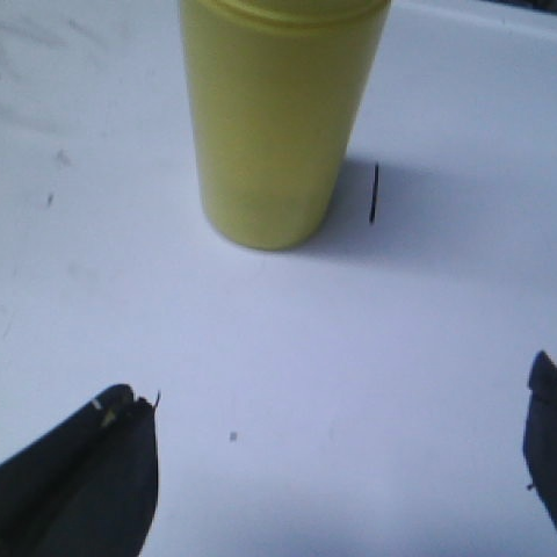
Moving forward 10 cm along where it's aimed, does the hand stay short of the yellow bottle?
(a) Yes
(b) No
b
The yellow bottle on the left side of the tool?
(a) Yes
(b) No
a
